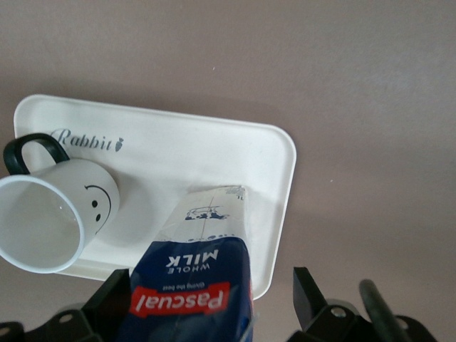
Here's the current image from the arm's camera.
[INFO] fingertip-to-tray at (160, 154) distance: 17.3 cm.
